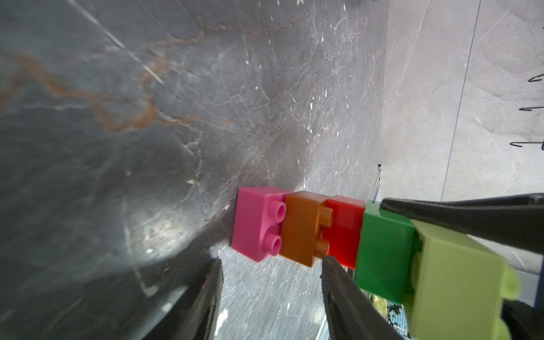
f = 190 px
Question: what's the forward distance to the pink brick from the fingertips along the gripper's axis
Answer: 1.1 cm

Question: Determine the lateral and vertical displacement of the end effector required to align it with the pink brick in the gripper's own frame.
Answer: left by 0.5 cm, then up by 2.8 cm

